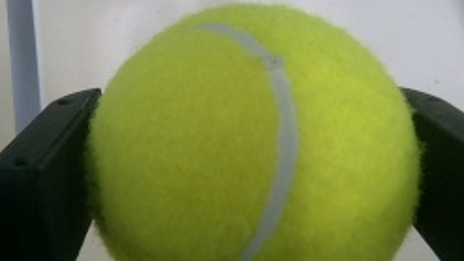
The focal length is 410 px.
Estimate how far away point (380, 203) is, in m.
0.073
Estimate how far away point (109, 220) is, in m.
0.079
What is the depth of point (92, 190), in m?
0.083
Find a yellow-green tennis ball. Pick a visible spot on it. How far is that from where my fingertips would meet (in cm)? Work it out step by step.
Where the fingertips would meet: pixel (245, 147), depth ≈ 11.2 cm
Yellow-green tennis ball: pixel (254, 153), depth ≈ 6.7 cm
Ahead = object depth − fingertip depth = 6.7 − 11.2 = -4.5 cm
Right of the fingertips ≈ -0.2 cm
Down from the fingertips ≈ -0.2 cm
Total distance = √(ahead² + right² + down²) = √((-4.5)² + (-0.2)² + (-0.2)²) = 4.5 cm
